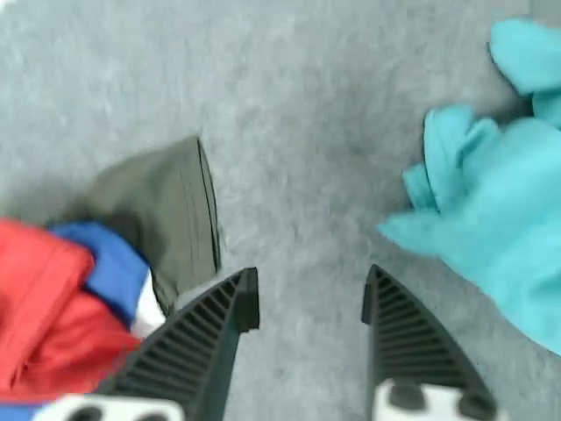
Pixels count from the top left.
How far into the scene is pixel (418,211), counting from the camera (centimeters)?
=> about 28.2 cm
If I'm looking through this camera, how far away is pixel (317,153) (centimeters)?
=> about 30.9 cm
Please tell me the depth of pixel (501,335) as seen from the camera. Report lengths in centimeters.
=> about 27.0 cm
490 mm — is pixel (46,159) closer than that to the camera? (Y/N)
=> Y
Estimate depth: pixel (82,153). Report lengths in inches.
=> about 13.4 in
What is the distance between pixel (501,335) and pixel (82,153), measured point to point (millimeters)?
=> about 353 mm
